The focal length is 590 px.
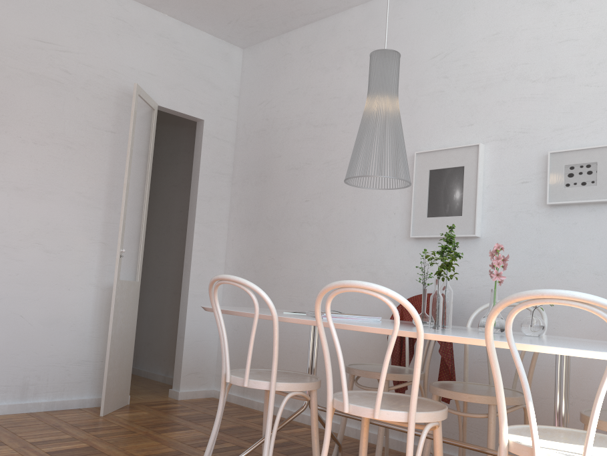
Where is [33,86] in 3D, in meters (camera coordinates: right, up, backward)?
(-1.74, 0.91, -3.78)

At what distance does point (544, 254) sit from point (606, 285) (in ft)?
1.08

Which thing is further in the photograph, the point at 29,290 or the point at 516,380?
the point at 29,290

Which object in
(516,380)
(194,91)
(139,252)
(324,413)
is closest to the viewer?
(516,380)

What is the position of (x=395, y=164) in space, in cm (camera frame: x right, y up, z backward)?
(39, 26, -250)

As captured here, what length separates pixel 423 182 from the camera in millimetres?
3558

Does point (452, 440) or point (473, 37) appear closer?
point (452, 440)

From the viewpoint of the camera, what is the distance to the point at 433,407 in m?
2.04

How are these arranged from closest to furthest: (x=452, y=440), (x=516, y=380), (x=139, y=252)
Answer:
(x=452, y=440) < (x=516, y=380) < (x=139, y=252)

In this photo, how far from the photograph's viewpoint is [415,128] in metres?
3.71

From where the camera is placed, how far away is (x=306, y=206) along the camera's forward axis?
4286 millimetres

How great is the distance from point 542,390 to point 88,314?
2860 mm

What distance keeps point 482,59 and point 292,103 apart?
1.56 metres

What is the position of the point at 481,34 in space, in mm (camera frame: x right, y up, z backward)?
(1029, 1121, -3477)

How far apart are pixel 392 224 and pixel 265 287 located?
1220 mm

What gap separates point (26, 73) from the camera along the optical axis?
12.3 feet

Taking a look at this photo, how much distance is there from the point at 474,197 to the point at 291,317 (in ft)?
4.92

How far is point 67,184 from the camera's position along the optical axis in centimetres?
392

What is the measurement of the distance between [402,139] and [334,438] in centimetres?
153

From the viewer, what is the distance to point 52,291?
12.6 feet

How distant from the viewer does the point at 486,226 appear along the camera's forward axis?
130 inches

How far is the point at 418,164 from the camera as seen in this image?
3.60m

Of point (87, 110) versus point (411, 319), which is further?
point (87, 110)
